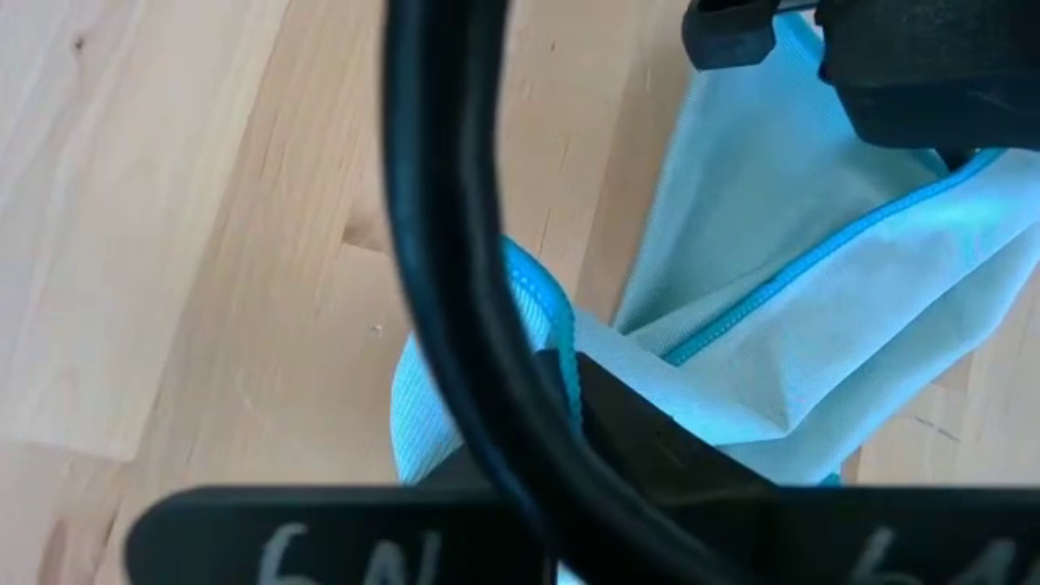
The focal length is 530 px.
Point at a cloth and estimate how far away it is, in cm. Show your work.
Location: (836, 260)
Opposite edges: (676, 132), (911, 397)
Size in pixels = sqrt((911 - 676)**2 + (397 - 132)**2) = 354 px
Physical size ~ 14.6 cm
Distance from the camera = focal length * physical size / size in pixels = 530 * 14.6 / 354 = 21.9 cm
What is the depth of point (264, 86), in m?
0.202
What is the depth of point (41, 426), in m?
0.183
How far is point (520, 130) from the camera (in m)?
0.213
